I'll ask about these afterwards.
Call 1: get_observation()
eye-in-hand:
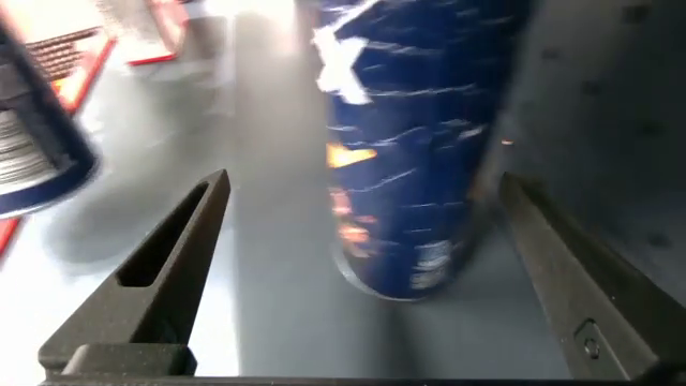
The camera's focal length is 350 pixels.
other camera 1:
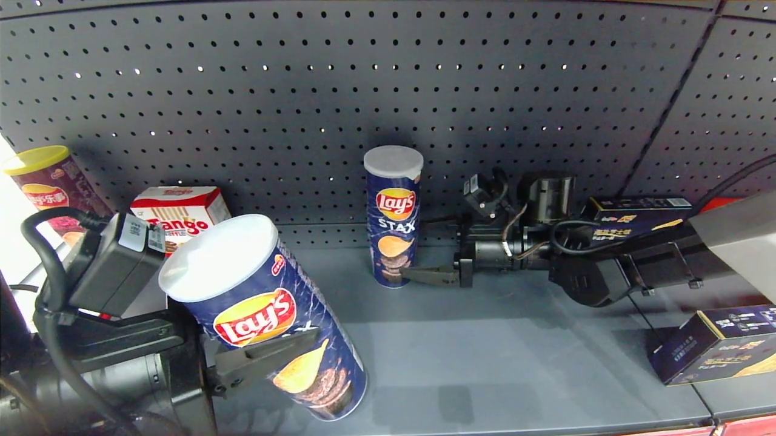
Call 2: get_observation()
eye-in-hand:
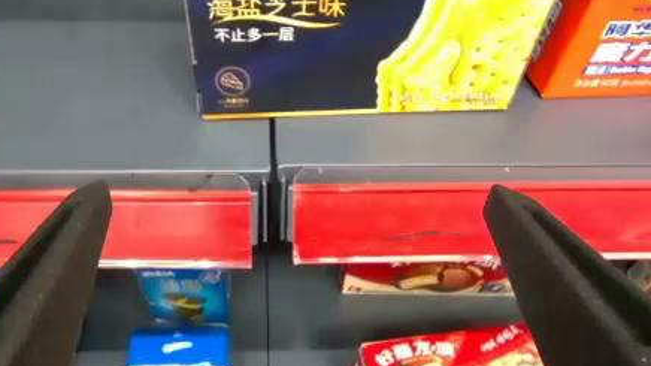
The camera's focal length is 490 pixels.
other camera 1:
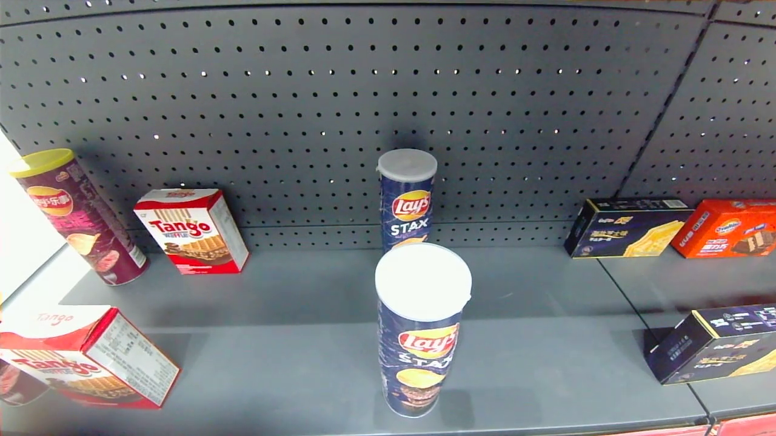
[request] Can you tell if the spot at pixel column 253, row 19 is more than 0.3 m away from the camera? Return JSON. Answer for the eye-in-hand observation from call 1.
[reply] {"estimate": true}
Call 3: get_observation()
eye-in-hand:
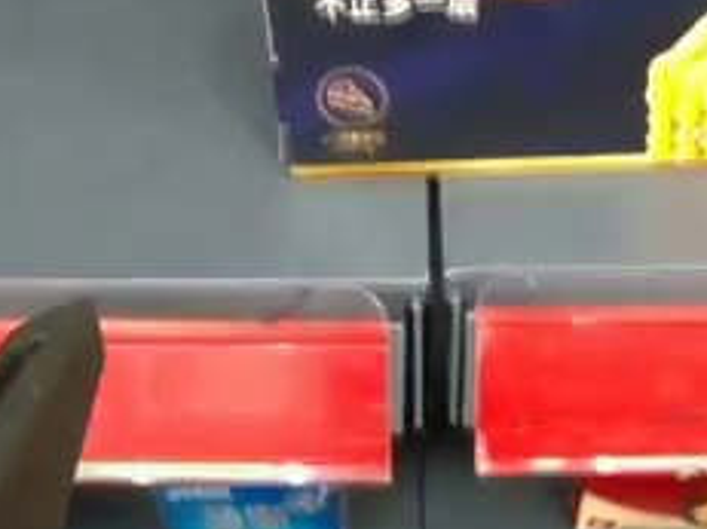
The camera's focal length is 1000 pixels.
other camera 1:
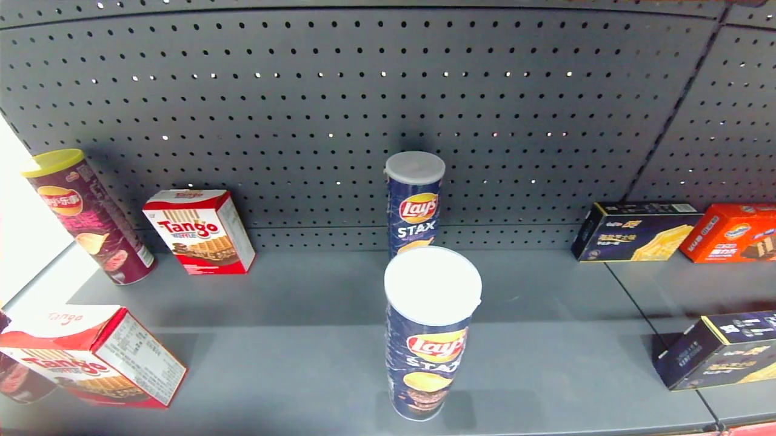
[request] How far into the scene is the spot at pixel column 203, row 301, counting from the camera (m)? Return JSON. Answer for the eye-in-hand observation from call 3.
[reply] {"estimate_m": 0.238}
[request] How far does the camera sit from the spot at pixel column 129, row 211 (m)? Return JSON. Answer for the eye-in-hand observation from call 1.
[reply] {"estimate_m": 0.214}
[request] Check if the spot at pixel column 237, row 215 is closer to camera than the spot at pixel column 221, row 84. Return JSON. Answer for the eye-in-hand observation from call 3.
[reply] {"estimate": true}
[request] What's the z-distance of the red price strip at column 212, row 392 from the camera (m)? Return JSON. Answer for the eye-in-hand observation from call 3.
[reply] {"estimate_m": 0.238}
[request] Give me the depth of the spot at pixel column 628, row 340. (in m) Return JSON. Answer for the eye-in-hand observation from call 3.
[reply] {"estimate_m": 0.227}
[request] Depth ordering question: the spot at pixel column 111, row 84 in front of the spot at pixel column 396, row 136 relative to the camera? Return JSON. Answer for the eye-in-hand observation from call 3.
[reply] {"estimate": false}
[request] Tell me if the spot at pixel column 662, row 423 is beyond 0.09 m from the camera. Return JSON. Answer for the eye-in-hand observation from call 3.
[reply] {"estimate": true}
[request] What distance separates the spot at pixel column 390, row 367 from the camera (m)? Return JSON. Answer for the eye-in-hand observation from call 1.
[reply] {"estimate_m": 0.144}
